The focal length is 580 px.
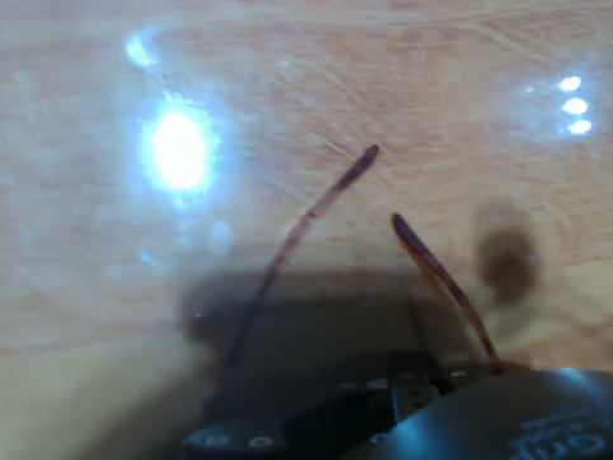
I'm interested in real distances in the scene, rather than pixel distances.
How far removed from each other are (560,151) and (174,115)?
0.496ft

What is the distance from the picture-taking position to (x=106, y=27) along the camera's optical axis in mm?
201

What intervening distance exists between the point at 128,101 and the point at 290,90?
0.188 ft

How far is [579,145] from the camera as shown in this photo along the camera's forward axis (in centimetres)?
23.4

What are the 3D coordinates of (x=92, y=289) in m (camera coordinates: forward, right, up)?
(0.201, -0.074, -0.021)

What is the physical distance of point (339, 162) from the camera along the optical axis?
0.708ft

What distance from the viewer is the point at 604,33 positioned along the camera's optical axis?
235 millimetres

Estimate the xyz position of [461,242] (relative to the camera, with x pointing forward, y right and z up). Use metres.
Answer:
(0.225, 0.061, -0.005)

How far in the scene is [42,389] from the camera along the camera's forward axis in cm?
19.9

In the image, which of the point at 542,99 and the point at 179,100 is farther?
the point at 542,99

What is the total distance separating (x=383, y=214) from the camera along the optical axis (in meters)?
0.219

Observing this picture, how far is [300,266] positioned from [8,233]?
10.0 centimetres

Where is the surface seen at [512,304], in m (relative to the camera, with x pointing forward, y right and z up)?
(0.229, 0.082, -0.030)

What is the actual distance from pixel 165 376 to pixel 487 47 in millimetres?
174

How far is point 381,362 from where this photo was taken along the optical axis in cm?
22.0

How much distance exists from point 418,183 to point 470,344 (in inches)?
2.62

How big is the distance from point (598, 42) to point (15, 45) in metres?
0.220

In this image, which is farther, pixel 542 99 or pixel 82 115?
pixel 542 99

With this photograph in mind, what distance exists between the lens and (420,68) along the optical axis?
0.726ft

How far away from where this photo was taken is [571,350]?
9.21 inches

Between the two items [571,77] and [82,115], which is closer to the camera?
[82,115]
